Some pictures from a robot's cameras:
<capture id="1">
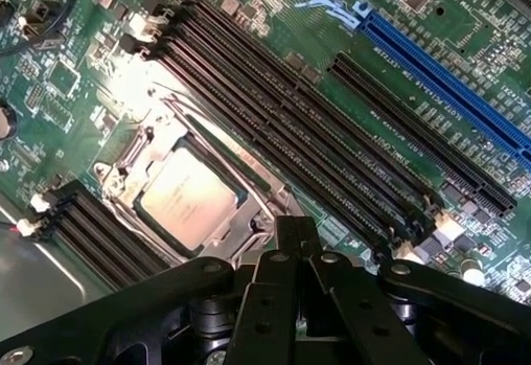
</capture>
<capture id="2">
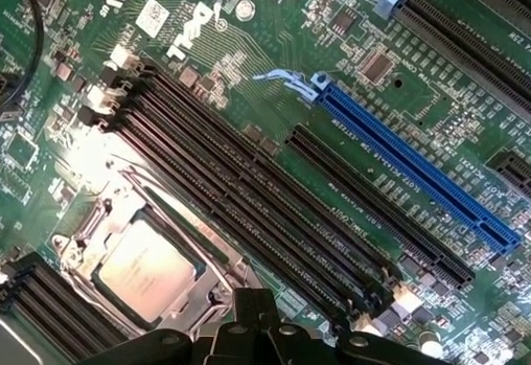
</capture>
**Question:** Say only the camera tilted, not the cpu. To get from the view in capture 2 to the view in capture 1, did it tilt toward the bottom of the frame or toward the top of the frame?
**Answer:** Toward the bottom of the frame

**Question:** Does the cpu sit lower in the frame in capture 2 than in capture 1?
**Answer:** Yes

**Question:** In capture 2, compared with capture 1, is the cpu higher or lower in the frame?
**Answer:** Lower

